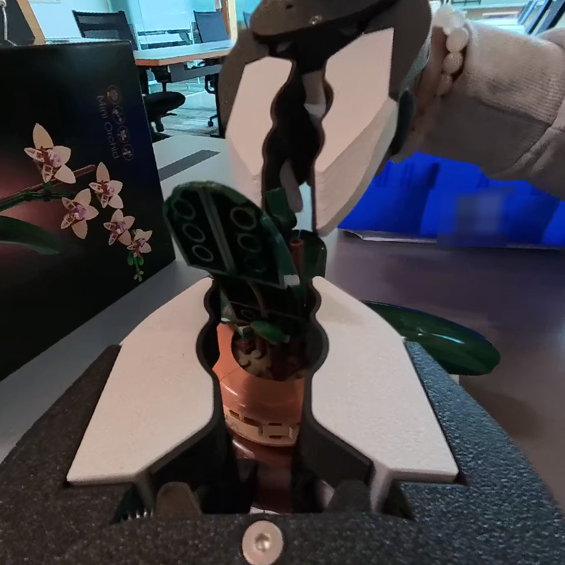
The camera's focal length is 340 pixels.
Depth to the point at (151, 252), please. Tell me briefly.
Around 333 millimeters.
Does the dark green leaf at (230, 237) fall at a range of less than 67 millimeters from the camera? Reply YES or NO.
NO
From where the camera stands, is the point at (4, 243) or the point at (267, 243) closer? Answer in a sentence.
The point at (267, 243) sits closer.
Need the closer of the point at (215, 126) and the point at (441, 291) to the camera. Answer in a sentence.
The point at (441, 291) is in front.
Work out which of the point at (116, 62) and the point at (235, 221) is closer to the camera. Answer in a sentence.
The point at (235, 221) is closer to the camera.
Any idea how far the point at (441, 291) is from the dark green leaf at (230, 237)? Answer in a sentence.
That's roughly 282 millimeters.
